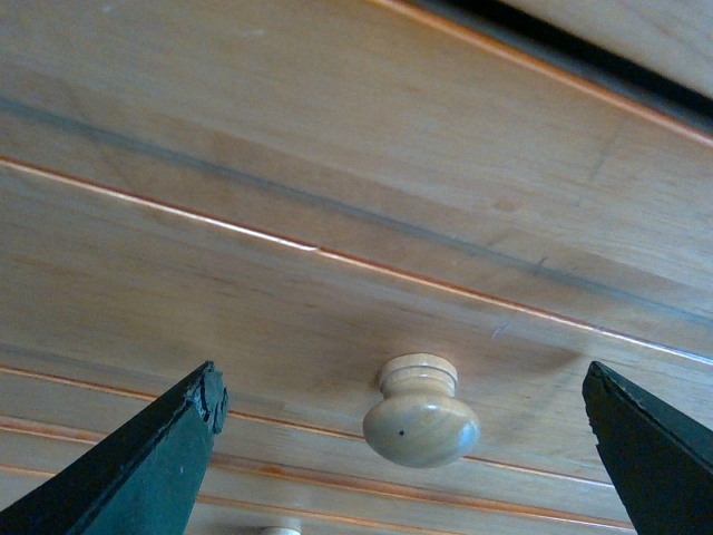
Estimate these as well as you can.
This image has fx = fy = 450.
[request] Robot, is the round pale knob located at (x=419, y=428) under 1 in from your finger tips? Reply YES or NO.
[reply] YES
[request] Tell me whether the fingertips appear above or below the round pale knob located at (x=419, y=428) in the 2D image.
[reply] above
